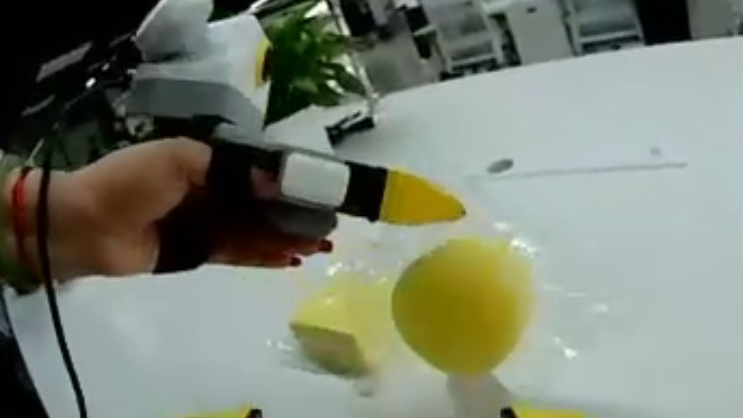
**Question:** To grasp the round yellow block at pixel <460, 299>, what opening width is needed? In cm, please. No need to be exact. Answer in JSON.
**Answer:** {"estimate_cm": 8}

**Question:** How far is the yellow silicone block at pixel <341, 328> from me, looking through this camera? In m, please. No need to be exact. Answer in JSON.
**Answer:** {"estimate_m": 0.35}

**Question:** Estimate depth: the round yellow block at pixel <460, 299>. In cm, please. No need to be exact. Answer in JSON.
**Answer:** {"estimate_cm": 24}

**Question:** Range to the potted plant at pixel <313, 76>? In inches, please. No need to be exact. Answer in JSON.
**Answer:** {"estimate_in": 32}

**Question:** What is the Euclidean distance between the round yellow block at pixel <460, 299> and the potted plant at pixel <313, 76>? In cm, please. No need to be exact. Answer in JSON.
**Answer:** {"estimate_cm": 67}

